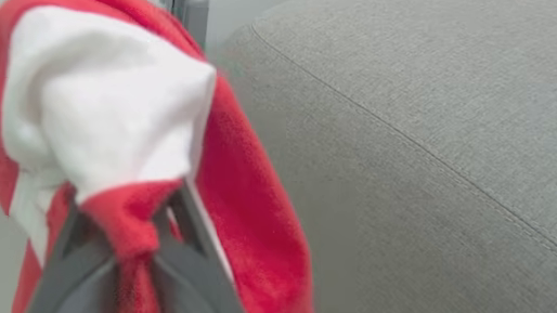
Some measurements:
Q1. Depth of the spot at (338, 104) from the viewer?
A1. 47.7 centimetres

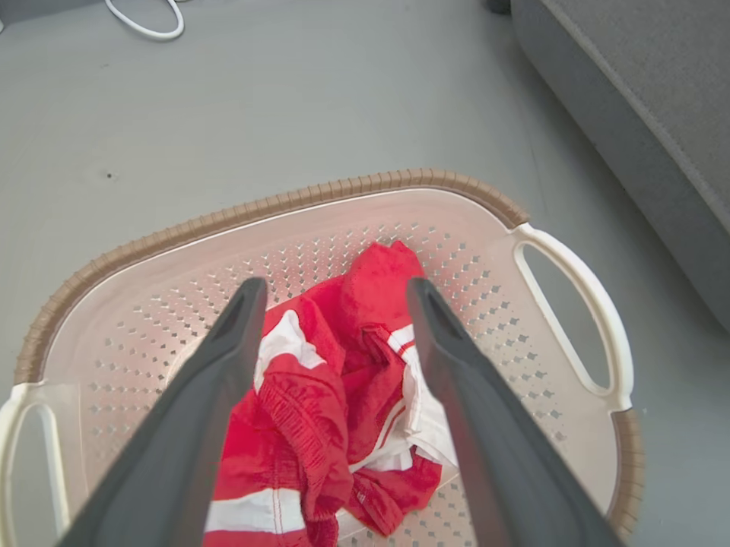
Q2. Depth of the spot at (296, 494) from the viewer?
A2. 19.5 centimetres

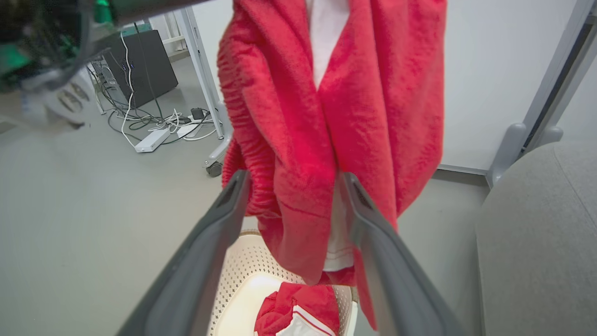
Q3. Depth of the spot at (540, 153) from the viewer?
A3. 35.7 centimetres

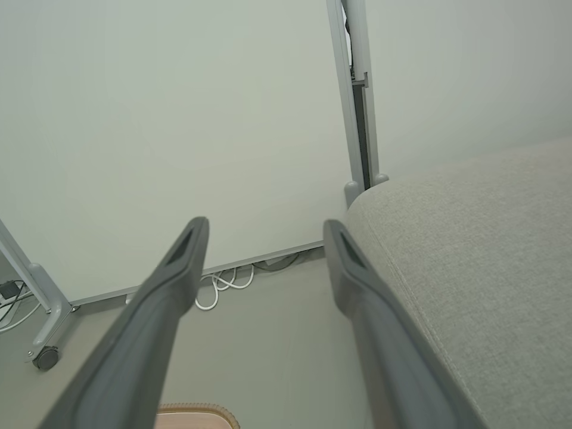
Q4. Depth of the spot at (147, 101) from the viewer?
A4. 63.7 centimetres

